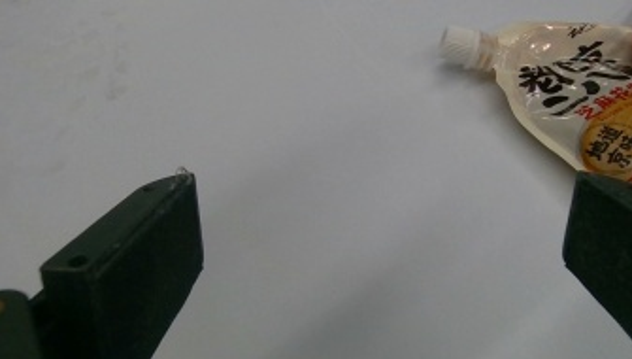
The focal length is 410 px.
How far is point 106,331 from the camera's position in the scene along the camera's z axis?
64 millimetres

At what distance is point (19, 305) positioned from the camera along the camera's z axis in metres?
0.063

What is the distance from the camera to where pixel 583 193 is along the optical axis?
0.268 ft

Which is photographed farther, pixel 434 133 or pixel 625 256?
pixel 434 133

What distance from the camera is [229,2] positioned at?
0.285 m

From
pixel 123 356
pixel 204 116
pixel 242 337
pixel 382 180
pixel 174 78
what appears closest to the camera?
pixel 123 356

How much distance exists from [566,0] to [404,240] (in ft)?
0.631

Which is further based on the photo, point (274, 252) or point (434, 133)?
point (434, 133)

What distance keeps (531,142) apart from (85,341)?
0.183 metres

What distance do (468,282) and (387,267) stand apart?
3.1 centimetres

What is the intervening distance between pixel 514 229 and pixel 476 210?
16 mm

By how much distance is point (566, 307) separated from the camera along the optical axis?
14.1cm

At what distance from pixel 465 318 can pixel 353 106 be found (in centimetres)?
11.5

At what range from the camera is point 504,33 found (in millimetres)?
217

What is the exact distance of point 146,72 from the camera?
25.1 centimetres

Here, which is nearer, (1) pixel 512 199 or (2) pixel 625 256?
(2) pixel 625 256

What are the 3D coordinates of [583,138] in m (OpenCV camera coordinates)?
(0.113, -0.017, 0.165)

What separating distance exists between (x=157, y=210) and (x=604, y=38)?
23.3cm

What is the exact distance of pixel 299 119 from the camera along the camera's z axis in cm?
21.1

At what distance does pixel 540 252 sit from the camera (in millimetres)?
153

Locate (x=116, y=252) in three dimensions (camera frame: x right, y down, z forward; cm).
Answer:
(-3.1, 1.1, 6.7)

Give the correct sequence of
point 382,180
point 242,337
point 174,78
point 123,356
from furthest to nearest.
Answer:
point 174,78
point 382,180
point 242,337
point 123,356

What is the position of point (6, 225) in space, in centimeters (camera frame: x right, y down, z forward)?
(-14.4, 2.1, 19.8)
